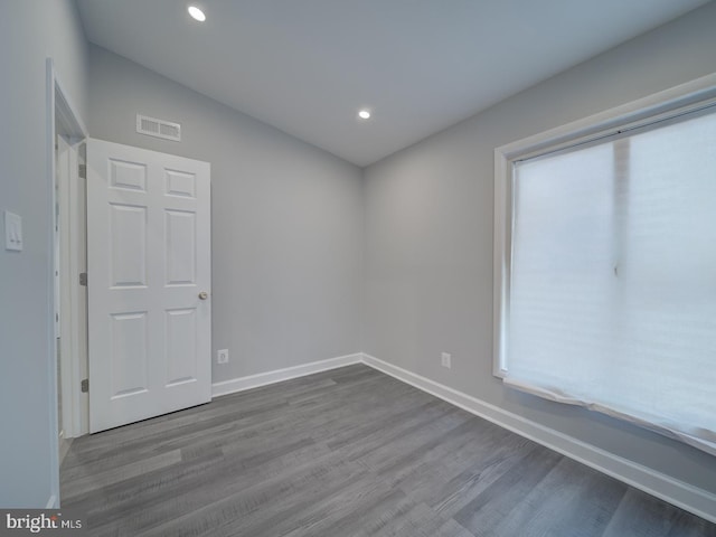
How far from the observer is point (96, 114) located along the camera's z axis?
2.17m

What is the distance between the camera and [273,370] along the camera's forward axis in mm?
2957

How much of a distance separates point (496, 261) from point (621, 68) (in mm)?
1299

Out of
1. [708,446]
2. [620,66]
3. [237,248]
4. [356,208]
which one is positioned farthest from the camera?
[356,208]

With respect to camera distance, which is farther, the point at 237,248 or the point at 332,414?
the point at 237,248

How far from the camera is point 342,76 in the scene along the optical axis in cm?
216

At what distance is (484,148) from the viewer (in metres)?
2.29

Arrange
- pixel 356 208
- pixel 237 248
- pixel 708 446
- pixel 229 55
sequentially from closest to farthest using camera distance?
pixel 708 446 < pixel 229 55 < pixel 237 248 < pixel 356 208

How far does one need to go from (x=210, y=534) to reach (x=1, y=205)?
1548 mm

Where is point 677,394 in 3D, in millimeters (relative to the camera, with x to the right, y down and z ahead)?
(1637, 645, 1457)

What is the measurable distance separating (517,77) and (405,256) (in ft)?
5.59

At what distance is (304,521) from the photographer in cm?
135

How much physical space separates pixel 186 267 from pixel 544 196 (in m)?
2.81

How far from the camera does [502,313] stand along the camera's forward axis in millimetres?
2176

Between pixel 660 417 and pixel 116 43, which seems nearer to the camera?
pixel 660 417

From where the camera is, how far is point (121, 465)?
1711mm

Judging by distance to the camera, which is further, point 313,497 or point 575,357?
point 575,357

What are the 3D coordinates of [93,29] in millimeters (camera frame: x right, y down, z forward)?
(-1894, -1710, 2035)

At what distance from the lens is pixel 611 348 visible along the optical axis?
5.49 feet

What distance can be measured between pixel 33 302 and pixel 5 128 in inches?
26.2

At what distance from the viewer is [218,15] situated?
1.83 meters

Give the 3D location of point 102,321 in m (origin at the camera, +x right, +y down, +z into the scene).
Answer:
(-1.86, 0.39, 2.07)

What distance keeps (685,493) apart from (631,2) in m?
2.45
